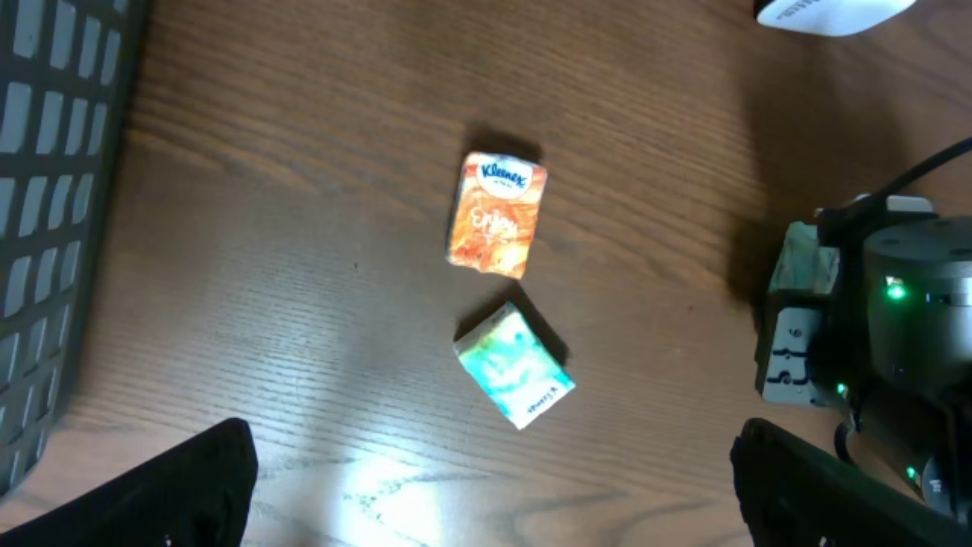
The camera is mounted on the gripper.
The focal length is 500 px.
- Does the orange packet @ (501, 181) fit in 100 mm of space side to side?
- Yes
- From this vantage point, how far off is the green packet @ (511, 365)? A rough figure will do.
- 332 mm
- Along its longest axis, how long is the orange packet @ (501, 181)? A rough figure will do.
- 75 mm
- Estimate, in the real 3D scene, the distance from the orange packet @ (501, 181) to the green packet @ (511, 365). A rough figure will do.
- 122 mm
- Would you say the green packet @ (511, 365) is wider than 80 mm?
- No
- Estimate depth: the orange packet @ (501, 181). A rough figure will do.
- 310 mm
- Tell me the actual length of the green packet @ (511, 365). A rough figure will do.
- 76 mm
